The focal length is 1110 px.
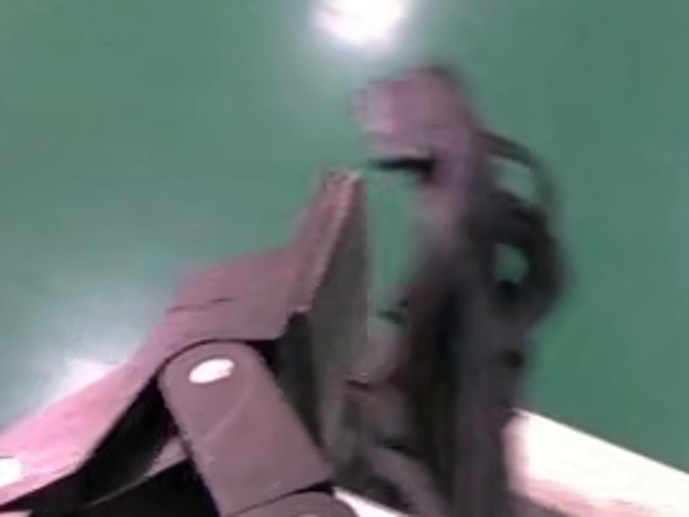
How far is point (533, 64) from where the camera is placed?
1.642 metres

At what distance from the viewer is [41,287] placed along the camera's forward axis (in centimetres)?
137.7

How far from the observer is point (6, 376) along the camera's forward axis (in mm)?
1317

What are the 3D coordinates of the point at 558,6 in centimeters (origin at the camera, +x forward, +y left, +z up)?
(171.1, -34.1, 40.1)

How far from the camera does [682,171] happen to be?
1.564 m

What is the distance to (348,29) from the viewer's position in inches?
64.46

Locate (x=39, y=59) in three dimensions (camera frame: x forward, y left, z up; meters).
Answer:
(1.549, 0.394, 0.267)

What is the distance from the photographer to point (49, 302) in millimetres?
1368

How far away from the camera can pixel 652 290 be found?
1.457 m

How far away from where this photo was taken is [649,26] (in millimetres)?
1706

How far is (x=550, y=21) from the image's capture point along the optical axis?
5.552 ft
